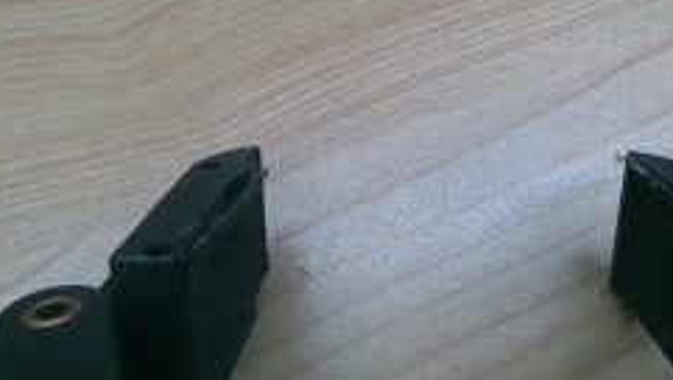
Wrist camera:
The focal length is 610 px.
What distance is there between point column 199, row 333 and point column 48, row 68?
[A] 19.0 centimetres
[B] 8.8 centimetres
B
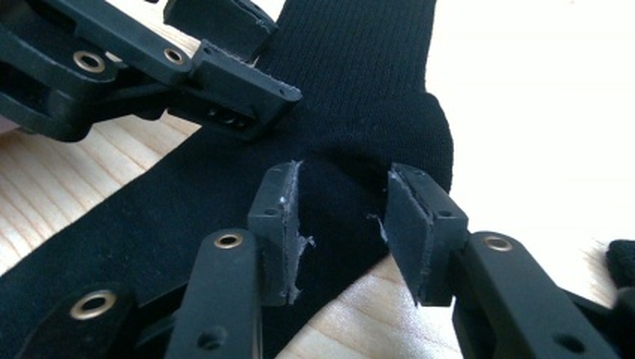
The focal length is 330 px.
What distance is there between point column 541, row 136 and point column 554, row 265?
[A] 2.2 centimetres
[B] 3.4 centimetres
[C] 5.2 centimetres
C
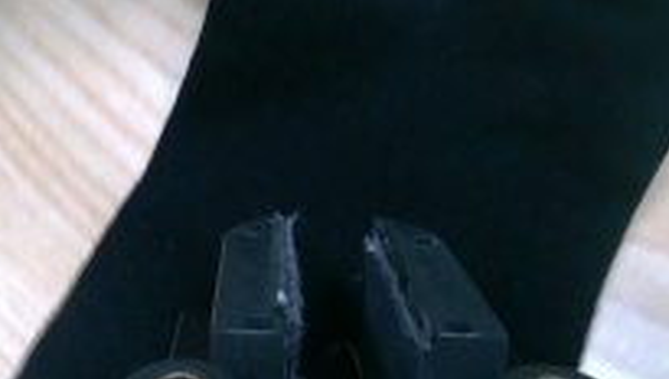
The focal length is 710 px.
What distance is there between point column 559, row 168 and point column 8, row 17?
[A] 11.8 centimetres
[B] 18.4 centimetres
A
